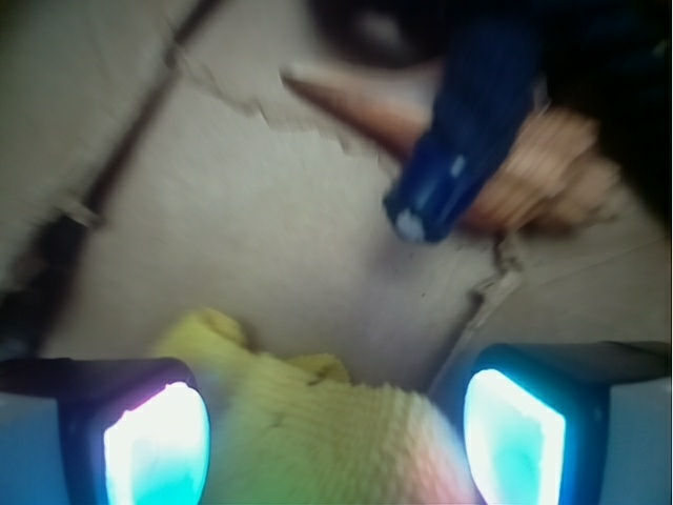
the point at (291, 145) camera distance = 9.3 cm
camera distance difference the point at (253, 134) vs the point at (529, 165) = 3.0 cm
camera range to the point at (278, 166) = 9.3 cm
